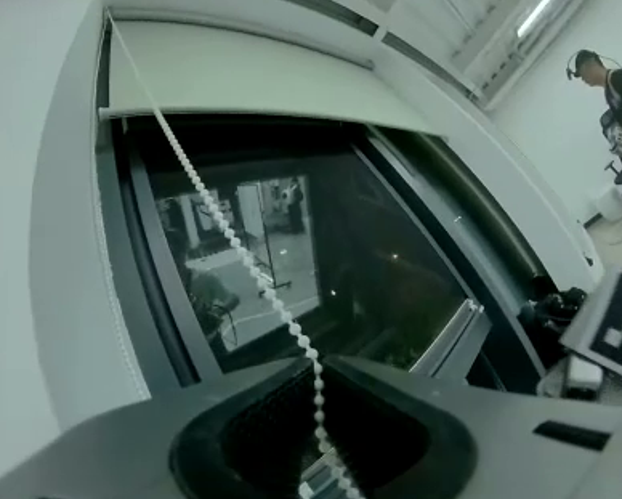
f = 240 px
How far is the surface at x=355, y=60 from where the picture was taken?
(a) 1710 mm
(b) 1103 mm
(b)
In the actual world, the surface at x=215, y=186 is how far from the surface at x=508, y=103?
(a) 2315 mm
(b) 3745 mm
(b)
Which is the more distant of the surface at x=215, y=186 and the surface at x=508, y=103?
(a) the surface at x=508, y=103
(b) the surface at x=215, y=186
(a)
